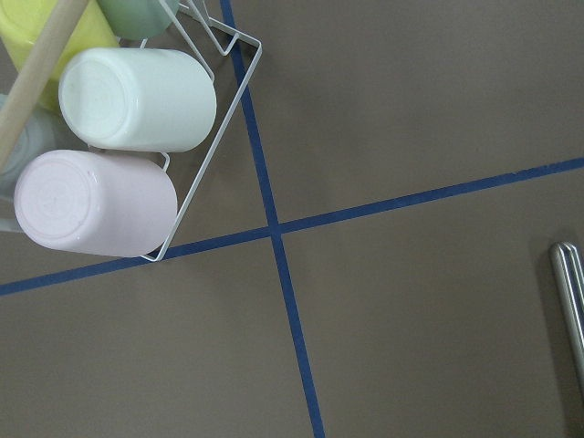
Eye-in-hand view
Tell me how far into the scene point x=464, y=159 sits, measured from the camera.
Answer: 40.5 centimeters.
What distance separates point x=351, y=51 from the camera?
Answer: About 40.9 centimeters from the camera.
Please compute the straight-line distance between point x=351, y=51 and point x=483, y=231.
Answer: Best guess: 21.3 centimeters.
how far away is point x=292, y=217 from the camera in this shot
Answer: The camera is 40.2 centimeters from point x=292, y=217.
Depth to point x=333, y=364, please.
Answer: About 39.6 centimeters from the camera.
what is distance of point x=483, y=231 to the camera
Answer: The depth is 40.2 centimeters.
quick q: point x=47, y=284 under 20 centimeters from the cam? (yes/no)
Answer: No
